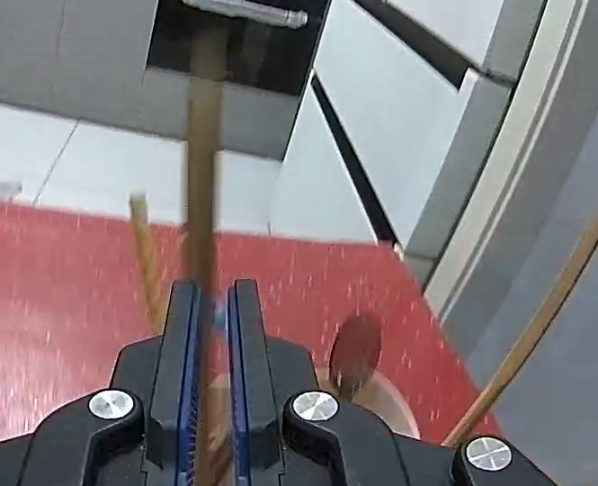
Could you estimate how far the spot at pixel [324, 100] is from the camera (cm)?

Approximately 136.4 centimetres

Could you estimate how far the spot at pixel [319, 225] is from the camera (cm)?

Approximately 123.9 centimetres

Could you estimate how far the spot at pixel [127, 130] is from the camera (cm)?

Approximately 202.6 centimetres

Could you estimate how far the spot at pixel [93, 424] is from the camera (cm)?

Approximately 7.3 centimetres

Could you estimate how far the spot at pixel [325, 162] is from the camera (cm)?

Approximately 128.2 centimetres

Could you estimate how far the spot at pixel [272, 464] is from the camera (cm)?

Approximately 7.6 centimetres

